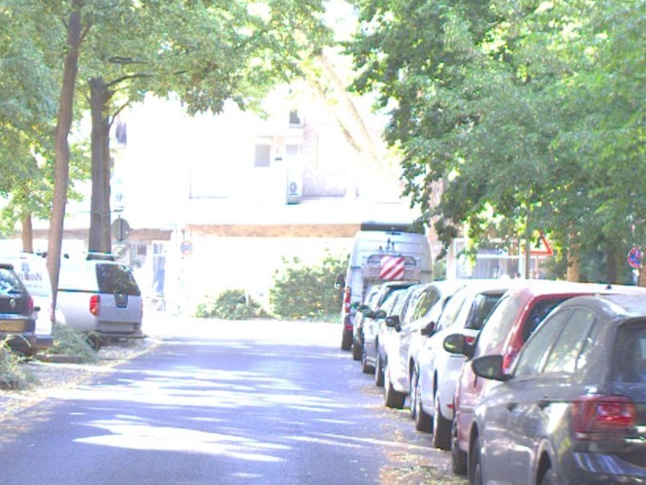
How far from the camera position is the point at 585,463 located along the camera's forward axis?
12.8 meters

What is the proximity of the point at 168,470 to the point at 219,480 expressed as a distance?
3.15ft

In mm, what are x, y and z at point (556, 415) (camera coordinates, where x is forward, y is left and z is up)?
(13581, -1148, -850)

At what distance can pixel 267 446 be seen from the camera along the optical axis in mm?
23342

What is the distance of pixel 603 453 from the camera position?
12860 mm

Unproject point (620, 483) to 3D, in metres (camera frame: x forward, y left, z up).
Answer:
(12.67, -1.36, -1.10)

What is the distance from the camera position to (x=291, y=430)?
25755 mm

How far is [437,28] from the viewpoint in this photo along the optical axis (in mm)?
53894

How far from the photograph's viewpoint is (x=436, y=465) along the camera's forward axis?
2133cm

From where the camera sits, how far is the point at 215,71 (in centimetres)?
5839

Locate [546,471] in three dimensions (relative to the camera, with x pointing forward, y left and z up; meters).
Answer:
(13.61, -1.10, -1.13)

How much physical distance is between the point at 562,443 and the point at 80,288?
34049 mm

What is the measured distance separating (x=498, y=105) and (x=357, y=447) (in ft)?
79.1

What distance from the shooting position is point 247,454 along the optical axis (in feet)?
73.0

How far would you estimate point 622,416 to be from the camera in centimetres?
1275
